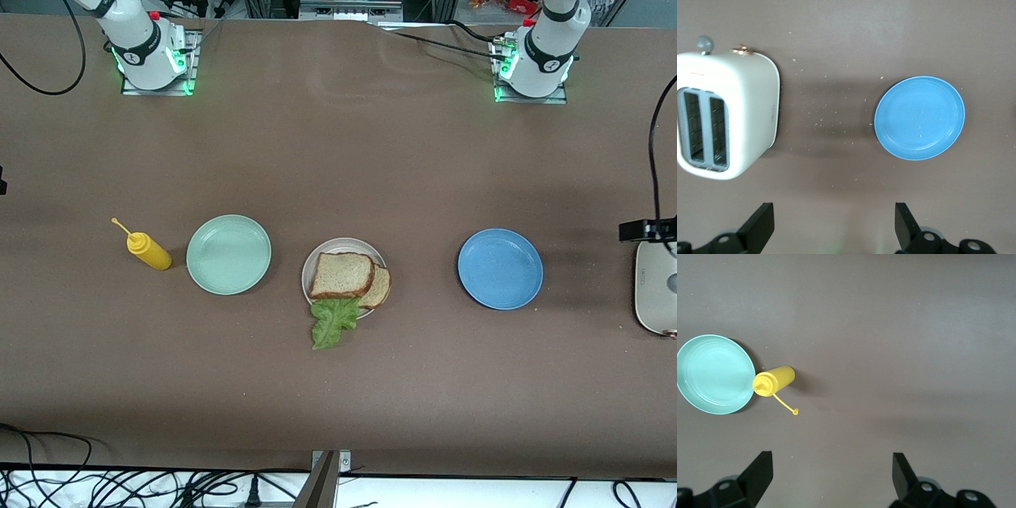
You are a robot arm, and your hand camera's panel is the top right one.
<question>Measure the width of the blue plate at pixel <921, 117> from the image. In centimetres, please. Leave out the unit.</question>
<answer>20.1</answer>
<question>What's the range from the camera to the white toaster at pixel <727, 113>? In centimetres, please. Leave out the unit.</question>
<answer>33.0</answer>
